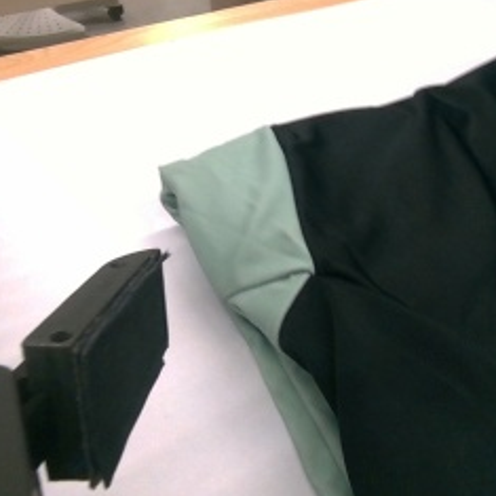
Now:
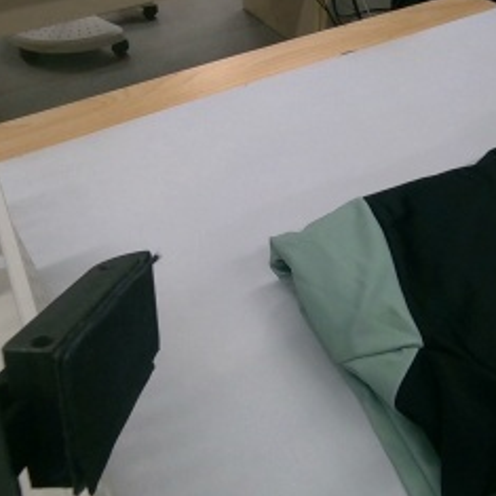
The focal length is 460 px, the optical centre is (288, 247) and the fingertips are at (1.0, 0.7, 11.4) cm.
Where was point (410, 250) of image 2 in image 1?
[314, 176]
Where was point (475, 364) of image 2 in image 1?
[375, 291]
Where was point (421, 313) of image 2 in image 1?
[316, 237]
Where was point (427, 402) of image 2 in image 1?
[317, 338]
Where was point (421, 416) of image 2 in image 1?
[309, 357]
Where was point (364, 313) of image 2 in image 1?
[251, 238]
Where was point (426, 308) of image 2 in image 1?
[323, 233]
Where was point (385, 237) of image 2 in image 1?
[285, 161]
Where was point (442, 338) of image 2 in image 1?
[337, 263]
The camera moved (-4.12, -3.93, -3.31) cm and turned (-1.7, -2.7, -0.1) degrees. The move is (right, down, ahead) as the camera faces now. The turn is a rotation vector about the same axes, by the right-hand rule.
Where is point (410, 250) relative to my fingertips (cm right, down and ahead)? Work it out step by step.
In image 1: (314, 176)
Lens distortion: small
Without the rotation = (314, 176) rotated by (1.7, 2.7, 0.1) degrees = (336, 162)
Disparity in y = 162 - 250 = -88 px
Pixels from centre = 162 - 247 = -85 px
Depth = (focal length * move down - pixels from centre * move ahead) / disparity = (460 * (-3.93) - (-85) * (-3.31)) / (-88) = (-1807.8 - 281.35) / (-88) = -2089.15 / (-88) = 23.7 cm
Right of the camera = (x - centre x) * depth / focal length = (410 - 288) * 23.7 / 460 = 6.3 cm
Down from the camera = (y - centre y) * depth / focal length = (250 - 247) * 23.7 / 460 = 0.2 cm
From the fingertips = (right, down, depth) - fingertips = (6.3, 0.2, 23.7) - (1.0, 0.7, 11.4) = (5.3, -0.5, 12.3) cm
Would the fingertips close on that exact spot? no
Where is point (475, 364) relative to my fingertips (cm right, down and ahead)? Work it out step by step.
In image 1: (375, 291)
Lens distortion: small
Without the rotation = (375, 291) rotated by (1.7, 2.7, 0.1) degrees = (397, 278)
Disparity in y = 278 - 364 = -86 px
Pixels from centre = 278 - 247 = 31 px
Depth = (focal length * move down - pixels from centre * move ahead) / disparity = (460 * (-3.93) - 31 * (-3.31)) / (-86) = (-1807.8 - (-102.61)) / (-86) = -1705.19 / (-86) = 19.8 cm
Right of the camera = (x - centre x) * depth / focal length = (475 - 288) * 19.8 / 460 = 8.0 cm
Down from the camera = (y - centre y) * depth / focal length = (364 - 247) * 19.8 / 460 = 5.0 cm
From the fingertips = (right, down, depth) - fingertips = (8.0, 5.0, 19.8) - (1.0, 0.7, 11.4) = (7.0, 4.3, 8.4) cm
Would the fingertips close on that exact spot? no
